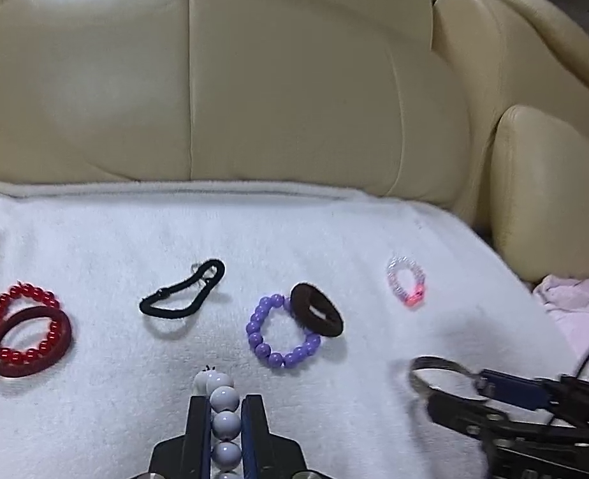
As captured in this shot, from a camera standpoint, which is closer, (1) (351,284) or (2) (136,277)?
(2) (136,277)

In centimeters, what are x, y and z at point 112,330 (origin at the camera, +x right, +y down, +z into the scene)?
(-11.3, 5.5, 22.0)

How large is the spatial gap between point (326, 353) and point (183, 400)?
105 millimetres

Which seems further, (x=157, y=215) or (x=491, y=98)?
(x=491, y=98)

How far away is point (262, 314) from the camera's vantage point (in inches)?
10.33

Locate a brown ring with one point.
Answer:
(315, 309)

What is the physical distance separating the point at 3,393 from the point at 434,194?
1.899 ft

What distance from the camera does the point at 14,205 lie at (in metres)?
0.300

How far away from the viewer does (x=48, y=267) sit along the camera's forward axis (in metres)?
0.248

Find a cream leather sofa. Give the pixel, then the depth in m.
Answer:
(188, 73), 0.365 m

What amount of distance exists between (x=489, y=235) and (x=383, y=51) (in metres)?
0.379

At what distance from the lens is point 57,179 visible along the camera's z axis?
13.31 inches

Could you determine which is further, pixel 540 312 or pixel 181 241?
pixel 540 312

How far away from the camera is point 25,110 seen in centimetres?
31.9

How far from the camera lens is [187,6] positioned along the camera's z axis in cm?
36.9

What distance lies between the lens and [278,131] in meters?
0.415

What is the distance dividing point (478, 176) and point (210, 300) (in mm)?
577

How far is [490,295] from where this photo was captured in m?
0.396

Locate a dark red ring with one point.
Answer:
(32, 350)

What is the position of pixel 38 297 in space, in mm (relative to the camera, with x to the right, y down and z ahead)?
(-168, 34, 217)
